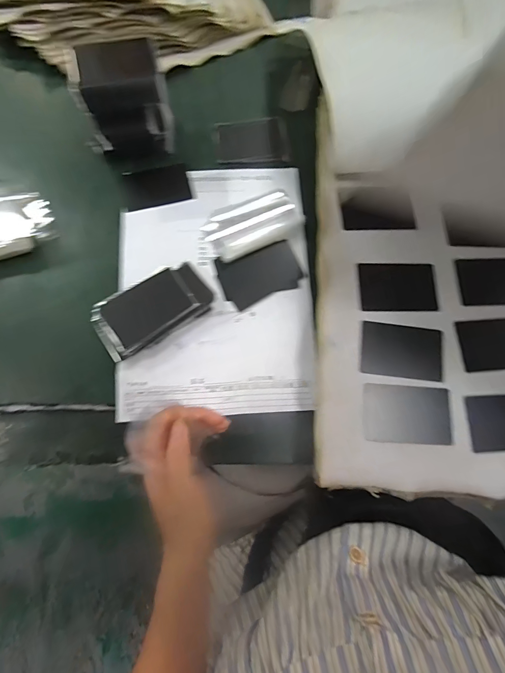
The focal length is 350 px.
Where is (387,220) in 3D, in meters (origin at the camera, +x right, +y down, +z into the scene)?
(0.156, -0.134, 0.405)

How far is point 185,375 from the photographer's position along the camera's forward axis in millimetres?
365

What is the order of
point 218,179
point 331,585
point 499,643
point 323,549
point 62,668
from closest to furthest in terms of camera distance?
point 499,643 < point 331,585 < point 323,549 < point 218,179 < point 62,668

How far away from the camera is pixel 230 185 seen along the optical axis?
42.9cm

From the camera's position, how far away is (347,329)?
1.132 feet

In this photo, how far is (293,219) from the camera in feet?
1.368

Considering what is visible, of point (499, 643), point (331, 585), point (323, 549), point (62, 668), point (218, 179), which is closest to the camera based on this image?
point (499, 643)

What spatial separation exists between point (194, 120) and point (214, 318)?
0.862 feet

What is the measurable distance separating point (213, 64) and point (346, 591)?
62.0cm

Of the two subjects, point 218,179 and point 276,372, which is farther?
point 218,179

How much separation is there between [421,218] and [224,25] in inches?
14.70

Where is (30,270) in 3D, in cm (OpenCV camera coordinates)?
(-24.8, -7.4, 39.2)

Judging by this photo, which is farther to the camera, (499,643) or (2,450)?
(2,450)

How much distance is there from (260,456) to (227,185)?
1.041ft

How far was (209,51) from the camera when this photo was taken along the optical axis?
471mm

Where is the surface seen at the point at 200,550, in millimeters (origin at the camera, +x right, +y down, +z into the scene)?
(-43, 174, 286)

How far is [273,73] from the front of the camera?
0.470m

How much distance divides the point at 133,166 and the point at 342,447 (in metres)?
0.396

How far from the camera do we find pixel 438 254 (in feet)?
1.239

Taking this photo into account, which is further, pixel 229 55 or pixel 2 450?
pixel 229 55

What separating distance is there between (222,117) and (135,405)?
372 mm

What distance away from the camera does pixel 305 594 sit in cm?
28.4

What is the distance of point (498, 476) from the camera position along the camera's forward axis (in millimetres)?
326
